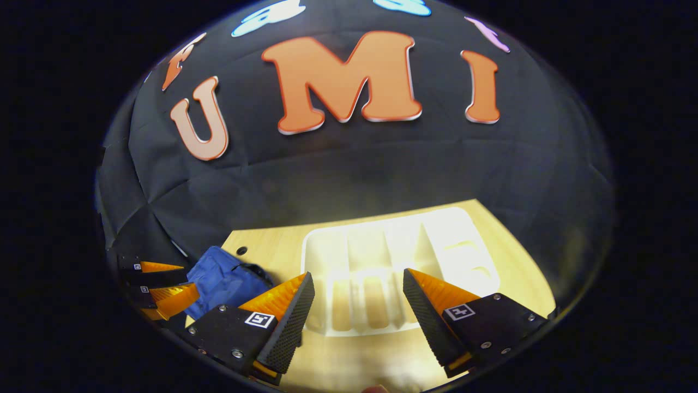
Tell me the distance between the white bookshelf @ (x=381, y=262) and pixel (x=404, y=180). No need to be exact.
28 cm.
Tell me the distance from the camera to the white bookshelf @ (x=381, y=262). No need to be exact.
43 cm.
What's the camera depth reading for pixel (x=463, y=132)? No need to be exact.
39 cm.
Distance from camera to pixel (x=404, y=180) minus distance to pixel (x=239, y=107): what is it? No need to be exact.
18 cm.
Which of pixel (x=319, y=117) and pixel (x=446, y=240) is at the greater distance from the camera?
Pixel (x=319, y=117).
What's the camera depth reading for pixel (x=251, y=265)? No need to be exact.
39 cm.
What's the depth of pixel (x=354, y=136) in this frame? No need to be exact.
41 cm.
